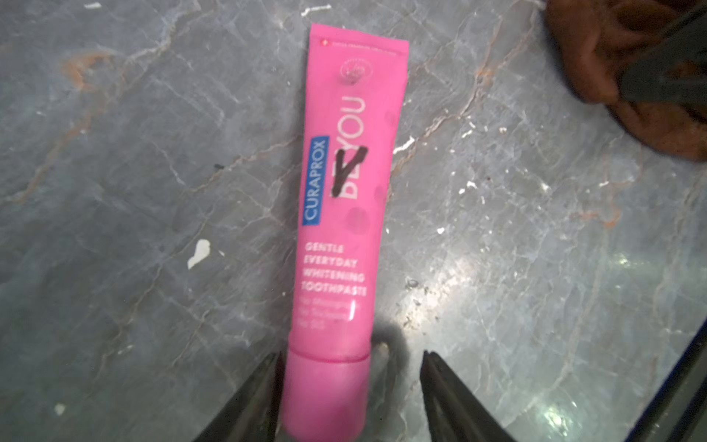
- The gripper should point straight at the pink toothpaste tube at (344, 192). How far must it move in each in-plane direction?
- 0.1 in left, 2.3 in up
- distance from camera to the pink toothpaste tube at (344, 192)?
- Approximately 3.2 in
